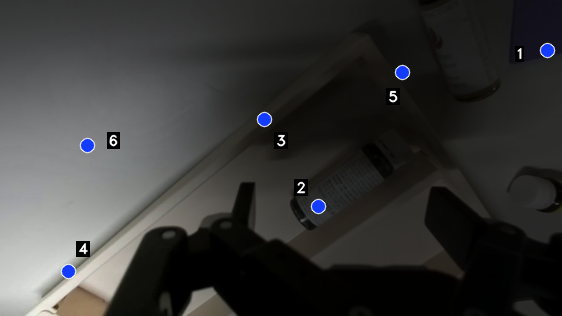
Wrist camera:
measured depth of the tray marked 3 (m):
0.182
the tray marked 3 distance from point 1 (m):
0.169
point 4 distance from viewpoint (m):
0.230
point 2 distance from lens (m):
0.199
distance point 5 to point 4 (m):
0.260
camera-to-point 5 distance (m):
0.188
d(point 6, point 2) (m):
0.143
